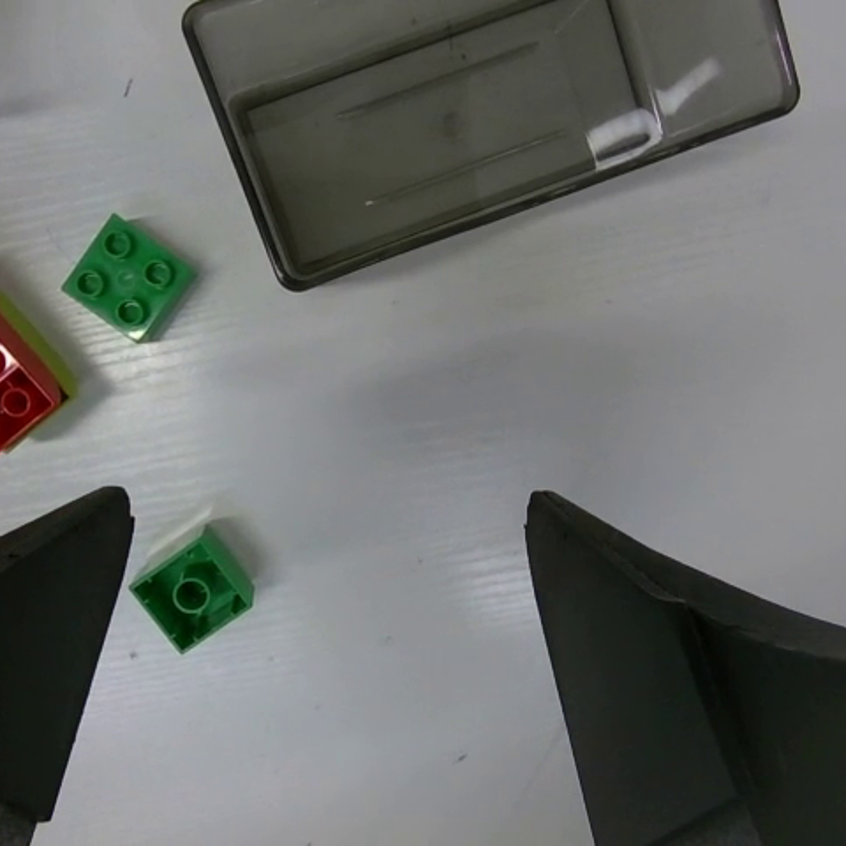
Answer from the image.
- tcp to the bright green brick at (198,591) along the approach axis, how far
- 1.3 in in the pointing direction.
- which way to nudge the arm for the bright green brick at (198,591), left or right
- For the bright green brick at (198,591), it's left.
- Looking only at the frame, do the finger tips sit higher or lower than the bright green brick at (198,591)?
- In the frame, the finger tips appear higher than the bright green brick at (198,591).
